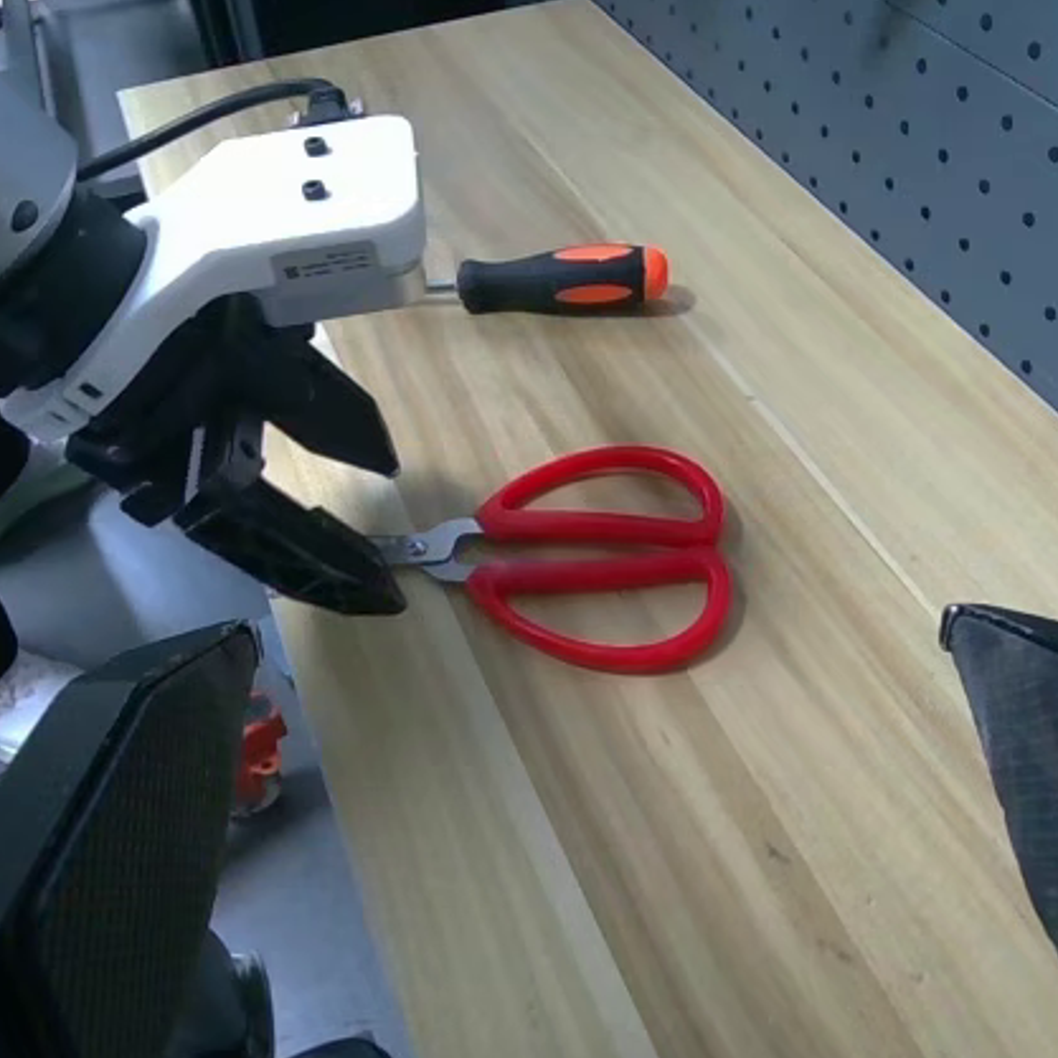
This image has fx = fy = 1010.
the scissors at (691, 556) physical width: 91 millimeters
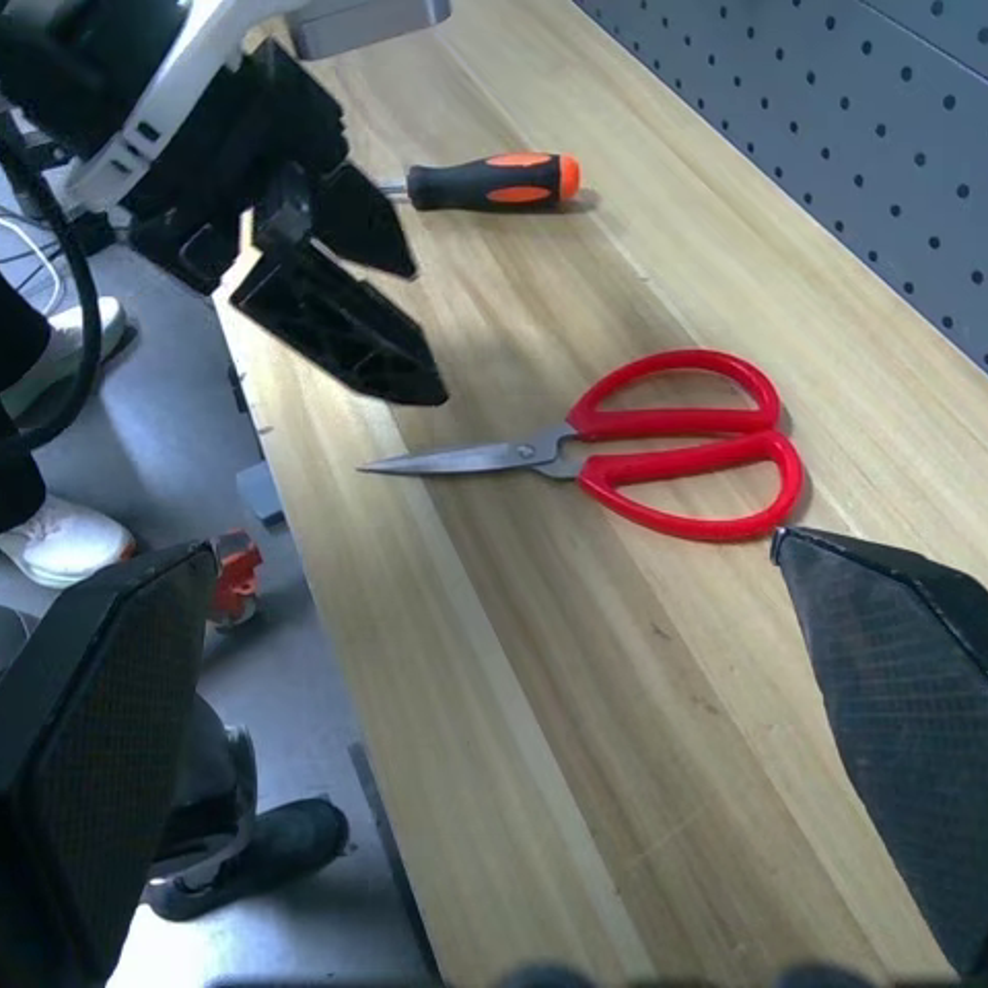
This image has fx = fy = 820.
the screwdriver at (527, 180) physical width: 24 millimeters
